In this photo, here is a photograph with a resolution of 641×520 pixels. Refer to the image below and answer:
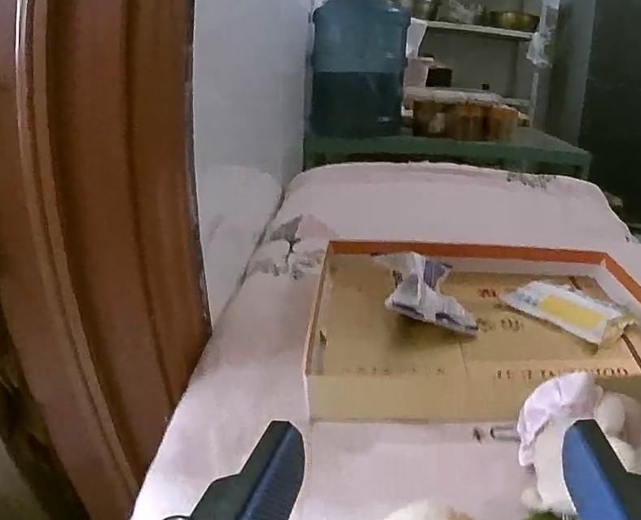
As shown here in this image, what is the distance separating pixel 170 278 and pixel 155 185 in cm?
6.7

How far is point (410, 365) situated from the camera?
346 mm

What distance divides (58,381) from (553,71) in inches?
102.79

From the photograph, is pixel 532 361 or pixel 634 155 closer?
pixel 532 361

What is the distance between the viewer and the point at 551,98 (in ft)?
7.575

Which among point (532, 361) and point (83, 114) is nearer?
point (83, 114)

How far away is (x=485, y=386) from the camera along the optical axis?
0.910 feet

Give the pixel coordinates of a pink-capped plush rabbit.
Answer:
[564,415]

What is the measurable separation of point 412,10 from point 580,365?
2243 millimetres

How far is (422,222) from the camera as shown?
640 mm

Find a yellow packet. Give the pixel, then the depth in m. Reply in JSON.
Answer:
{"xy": [564, 310], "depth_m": 0.384}

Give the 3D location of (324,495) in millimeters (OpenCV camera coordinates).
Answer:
(-2, 124, 245)

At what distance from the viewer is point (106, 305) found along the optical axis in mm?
310

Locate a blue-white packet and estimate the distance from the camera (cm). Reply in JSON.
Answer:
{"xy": [425, 291], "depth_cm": 38.5}

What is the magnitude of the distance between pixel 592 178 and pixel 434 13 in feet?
3.690

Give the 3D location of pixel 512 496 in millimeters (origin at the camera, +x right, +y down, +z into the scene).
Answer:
(98, 127, 231)

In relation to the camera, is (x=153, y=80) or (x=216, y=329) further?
(x=216, y=329)

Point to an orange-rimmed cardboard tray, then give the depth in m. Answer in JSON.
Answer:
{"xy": [470, 356], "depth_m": 0.353}

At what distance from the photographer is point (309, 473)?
0.260 m

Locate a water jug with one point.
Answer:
[357,67]

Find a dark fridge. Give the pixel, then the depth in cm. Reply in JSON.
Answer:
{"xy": [631, 71], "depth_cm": 192.1}

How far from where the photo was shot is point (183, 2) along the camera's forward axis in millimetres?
303

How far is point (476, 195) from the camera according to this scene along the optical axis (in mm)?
736
